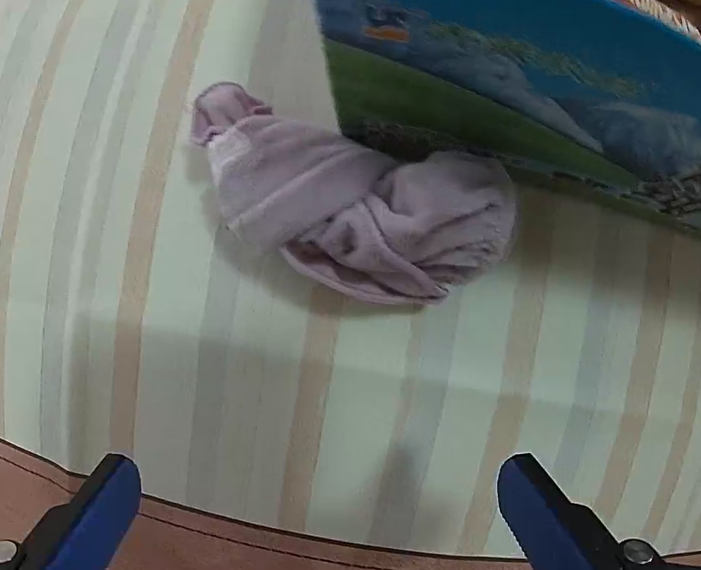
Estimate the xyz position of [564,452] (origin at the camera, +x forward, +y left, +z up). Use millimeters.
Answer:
(164, -92, -68)

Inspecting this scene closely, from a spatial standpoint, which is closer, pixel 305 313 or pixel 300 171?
pixel 300 171

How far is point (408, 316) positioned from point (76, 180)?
0.516ft

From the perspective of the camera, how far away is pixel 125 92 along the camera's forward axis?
0.172 m

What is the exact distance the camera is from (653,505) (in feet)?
0.532

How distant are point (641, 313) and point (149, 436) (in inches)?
8.65

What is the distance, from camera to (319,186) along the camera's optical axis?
0.134 meters

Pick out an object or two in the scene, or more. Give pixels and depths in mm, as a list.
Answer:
- crumpled lilac cloth [358,212]: 133 mm
- cardboard box [604,103]: 85 mm
- mat [24,125]: 174 mm

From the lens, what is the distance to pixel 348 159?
13.4 cm

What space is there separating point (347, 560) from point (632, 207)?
193 millimetres

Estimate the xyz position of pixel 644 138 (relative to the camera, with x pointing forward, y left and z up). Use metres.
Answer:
(0.094, -0.077, 0.040)

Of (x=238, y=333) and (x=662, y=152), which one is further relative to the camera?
(x=238, y=333)

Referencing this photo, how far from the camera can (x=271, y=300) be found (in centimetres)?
16.7

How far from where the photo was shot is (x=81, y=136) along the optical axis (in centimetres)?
17.2

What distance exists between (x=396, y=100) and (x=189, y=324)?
0.373ft

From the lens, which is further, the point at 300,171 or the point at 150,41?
the point at 150,41

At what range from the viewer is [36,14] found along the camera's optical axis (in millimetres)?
177

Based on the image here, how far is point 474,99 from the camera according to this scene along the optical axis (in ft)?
0.341
